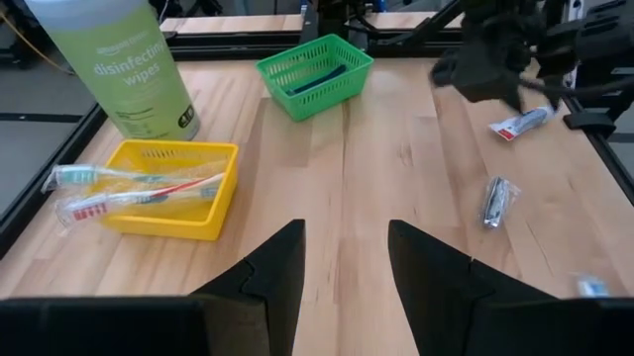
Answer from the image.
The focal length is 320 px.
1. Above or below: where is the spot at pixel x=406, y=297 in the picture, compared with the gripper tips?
below
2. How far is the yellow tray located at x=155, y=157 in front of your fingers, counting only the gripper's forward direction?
300 millimeters
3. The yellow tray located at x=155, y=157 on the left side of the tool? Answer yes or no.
yes
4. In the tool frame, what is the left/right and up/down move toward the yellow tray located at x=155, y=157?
left by 224 millimeters, down by 57 millimeters
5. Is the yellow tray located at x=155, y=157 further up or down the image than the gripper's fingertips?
up
